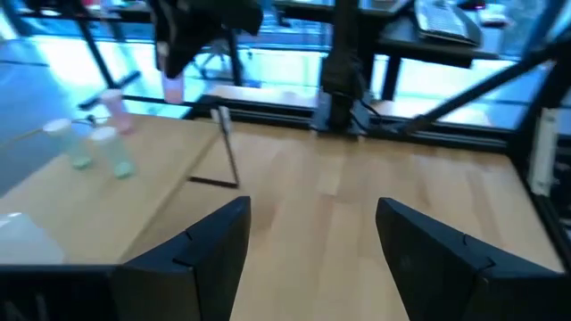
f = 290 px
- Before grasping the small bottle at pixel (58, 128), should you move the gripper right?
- no
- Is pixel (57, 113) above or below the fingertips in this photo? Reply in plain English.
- Pixel (57, 113) appears above the fingertips in the photo.
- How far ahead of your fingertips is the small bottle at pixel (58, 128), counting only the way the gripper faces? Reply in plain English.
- The axial distance from the jaws to the small bottle at pixel (58, 128) is 23.4 cm.
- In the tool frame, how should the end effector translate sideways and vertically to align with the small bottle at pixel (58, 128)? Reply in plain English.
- The alignment correction needed for the small bottle at pixel (58, 128) in the gripper frame is 28.3 cm to the left and 2.2 cm down.
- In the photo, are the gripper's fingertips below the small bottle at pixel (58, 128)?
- Yes.
